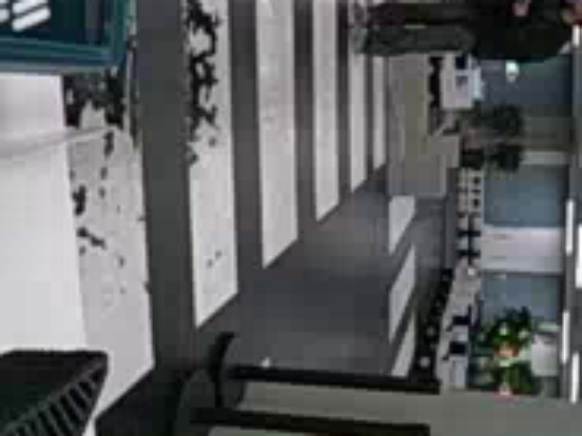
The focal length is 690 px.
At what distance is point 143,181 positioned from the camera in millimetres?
2261

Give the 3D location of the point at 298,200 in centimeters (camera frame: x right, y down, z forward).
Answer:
(5.5, -10.3, 386.9)

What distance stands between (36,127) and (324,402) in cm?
280.5

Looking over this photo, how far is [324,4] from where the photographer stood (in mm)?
4186

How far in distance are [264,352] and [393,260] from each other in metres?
3.896

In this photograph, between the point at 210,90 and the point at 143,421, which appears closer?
the point at 143,421

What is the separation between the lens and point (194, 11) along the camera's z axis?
8.239 feet

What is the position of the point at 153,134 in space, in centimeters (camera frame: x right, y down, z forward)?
(-44.3, -27.9, 229.6)

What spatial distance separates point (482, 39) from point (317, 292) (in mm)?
2527

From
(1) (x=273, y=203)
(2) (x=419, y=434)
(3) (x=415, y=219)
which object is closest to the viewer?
(2) (x=419, y=434)

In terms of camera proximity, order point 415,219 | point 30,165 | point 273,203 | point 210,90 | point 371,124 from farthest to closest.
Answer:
point 415,219 > point 371,124 > point 273,203 > point 210,90 > point 30,165

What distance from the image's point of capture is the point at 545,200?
1450.0 cm

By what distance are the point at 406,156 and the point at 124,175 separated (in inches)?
201.60

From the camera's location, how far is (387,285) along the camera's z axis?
22.742 feet

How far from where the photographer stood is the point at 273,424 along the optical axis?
249.8 cm

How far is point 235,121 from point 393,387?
50.21 inches

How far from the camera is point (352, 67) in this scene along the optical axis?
496.3 centimetres

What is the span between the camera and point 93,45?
1.256ft

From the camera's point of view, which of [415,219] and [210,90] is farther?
[415,219]

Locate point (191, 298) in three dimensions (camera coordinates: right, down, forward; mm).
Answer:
(-358, 292, 2635)

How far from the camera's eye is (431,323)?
9947 mm

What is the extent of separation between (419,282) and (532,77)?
23.549ft

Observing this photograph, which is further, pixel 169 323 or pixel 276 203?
pixel 276 203
